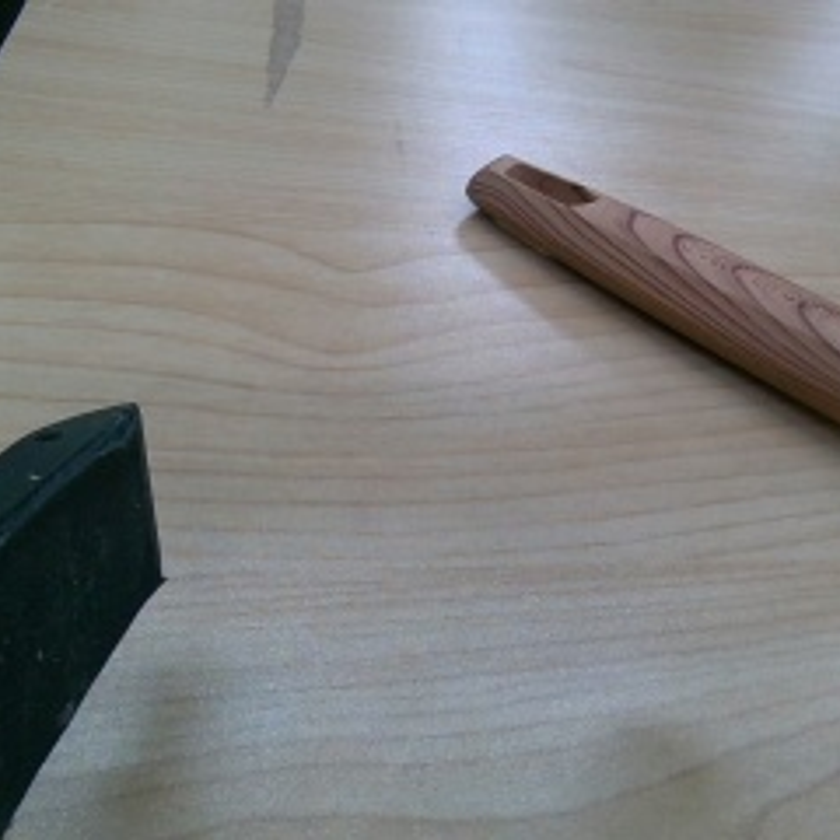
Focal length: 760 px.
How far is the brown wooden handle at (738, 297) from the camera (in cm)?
15.2
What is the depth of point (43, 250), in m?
0.156
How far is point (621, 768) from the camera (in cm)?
10.9
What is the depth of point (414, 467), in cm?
13.7
